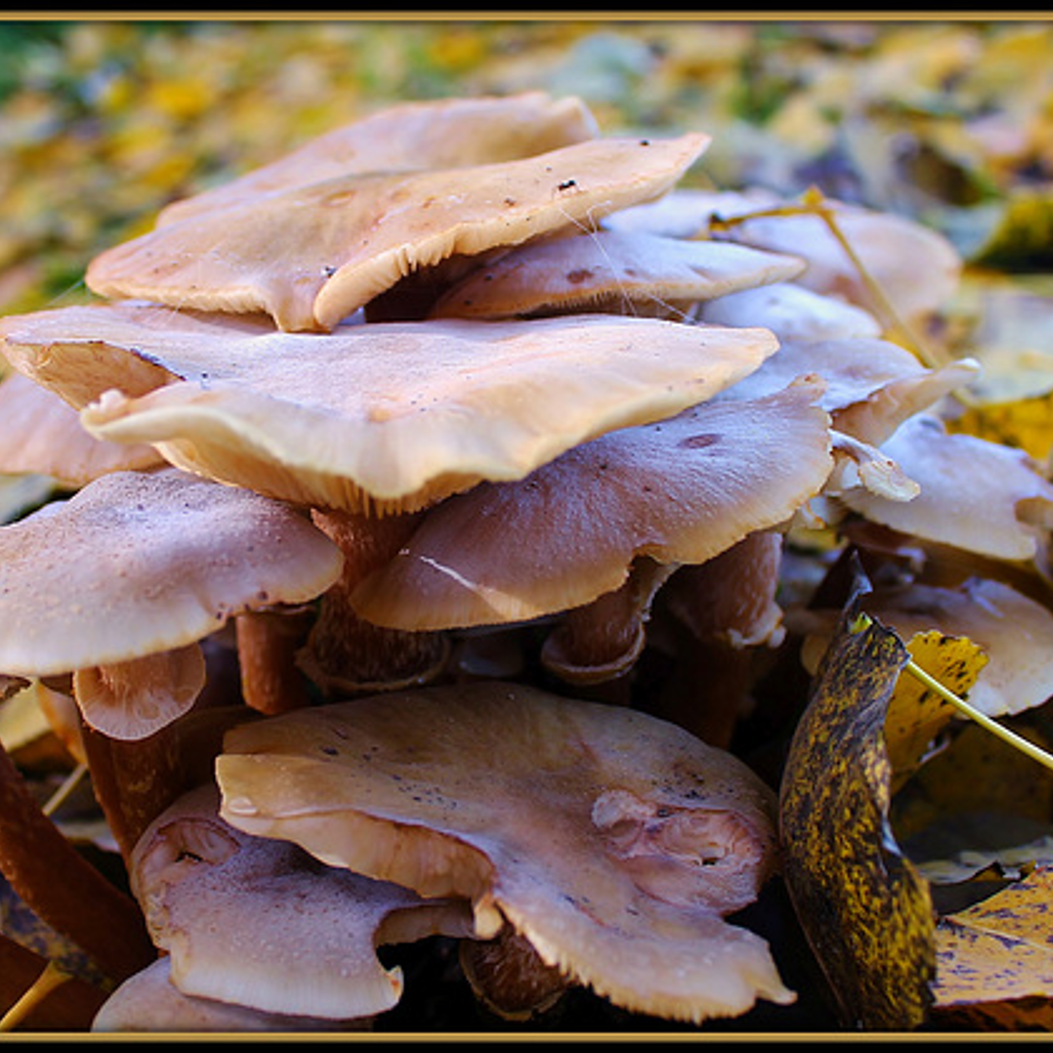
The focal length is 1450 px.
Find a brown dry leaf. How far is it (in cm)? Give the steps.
Position in the image: (853, 836)
Edges: (858, 575), (873, 1026)
Apparent size = sqrt((873 - 858)^2 + (1026 - 575)^2) = 451 px
Physical size: about 4.8 cm
Depth = focal length * physical size / apparent size = 1450 * 4.8 / 451 = 15.4 cm
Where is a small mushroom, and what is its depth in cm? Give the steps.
Position in the image: (377, 229)
Edges: (91, 289), (708, 144)
Apparent size = sqrt((708 - 91)^2 + (289 - 144)^2) = 634 px
Physical size: about 8.0 cm
Depth = focal length * physical size / apparent size = 1450 * 8.0 / 634 = 18.3 cm
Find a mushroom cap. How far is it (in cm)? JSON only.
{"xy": [367, 389], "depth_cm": 15.2}
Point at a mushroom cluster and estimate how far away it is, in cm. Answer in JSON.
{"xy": [394, 575], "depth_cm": 16.8}
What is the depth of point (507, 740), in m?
0.18
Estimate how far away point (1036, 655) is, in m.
0.20
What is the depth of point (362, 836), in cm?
15.4
